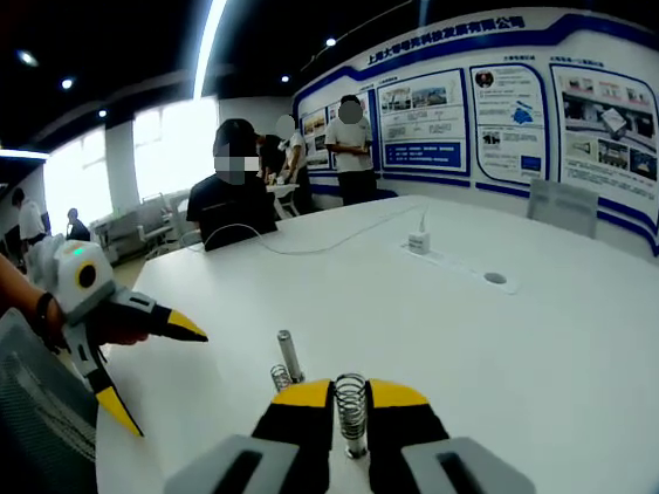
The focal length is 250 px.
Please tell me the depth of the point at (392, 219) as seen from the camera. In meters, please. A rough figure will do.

0.73m

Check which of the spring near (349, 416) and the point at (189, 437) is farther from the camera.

the point at (189, 437)

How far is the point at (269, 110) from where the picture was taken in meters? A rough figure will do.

4.46m

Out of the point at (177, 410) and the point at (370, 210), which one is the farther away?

the point at (370, 210)

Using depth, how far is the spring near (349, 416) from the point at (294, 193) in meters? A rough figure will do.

2.46m

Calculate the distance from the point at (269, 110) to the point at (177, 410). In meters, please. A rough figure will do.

5.36m

